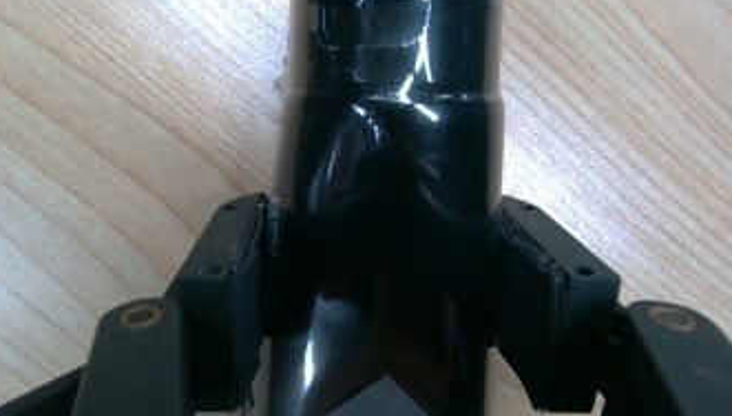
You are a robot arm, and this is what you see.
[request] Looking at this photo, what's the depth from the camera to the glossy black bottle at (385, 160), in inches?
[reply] About 2.8 in.
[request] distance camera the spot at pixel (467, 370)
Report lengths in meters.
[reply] Around 0.079 m.
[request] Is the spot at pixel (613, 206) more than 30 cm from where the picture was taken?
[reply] No
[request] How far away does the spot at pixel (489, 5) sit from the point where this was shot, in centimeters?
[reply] The depth is 7.6 cm.
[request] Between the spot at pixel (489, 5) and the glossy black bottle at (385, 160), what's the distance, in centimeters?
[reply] About 3.0 cm, straight-line.
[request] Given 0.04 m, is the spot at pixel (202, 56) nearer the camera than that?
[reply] No
